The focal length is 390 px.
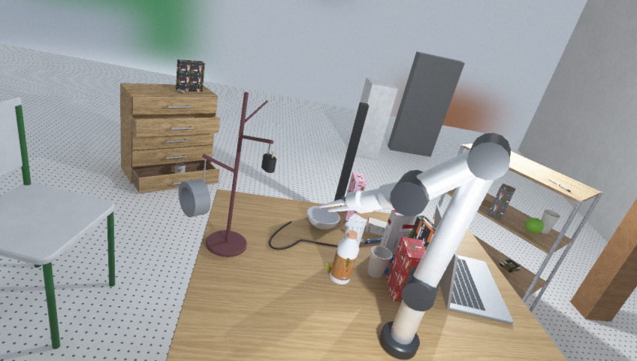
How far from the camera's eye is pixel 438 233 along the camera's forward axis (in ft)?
2.904

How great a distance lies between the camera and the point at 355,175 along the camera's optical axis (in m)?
1.554

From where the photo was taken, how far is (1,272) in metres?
1.858

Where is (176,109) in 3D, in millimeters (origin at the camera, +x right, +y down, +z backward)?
(-976, -489, -2720)

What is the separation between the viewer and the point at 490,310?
1243 mm

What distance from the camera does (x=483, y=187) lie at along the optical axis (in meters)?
0.807

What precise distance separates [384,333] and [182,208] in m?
0.675

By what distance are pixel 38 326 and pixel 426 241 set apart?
1618 millimetres

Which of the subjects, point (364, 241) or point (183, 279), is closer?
point (364, 241)

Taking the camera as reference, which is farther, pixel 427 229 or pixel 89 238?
pixel 89 238

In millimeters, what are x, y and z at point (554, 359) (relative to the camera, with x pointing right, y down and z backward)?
(677, 511, -1131)

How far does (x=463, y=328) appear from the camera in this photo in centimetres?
116.6

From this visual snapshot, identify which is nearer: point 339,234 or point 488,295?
point 488,295

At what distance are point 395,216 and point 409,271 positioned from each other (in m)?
0.236

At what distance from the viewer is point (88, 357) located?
5.170ft

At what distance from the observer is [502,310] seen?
4.119 feet

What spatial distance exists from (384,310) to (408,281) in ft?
0.838
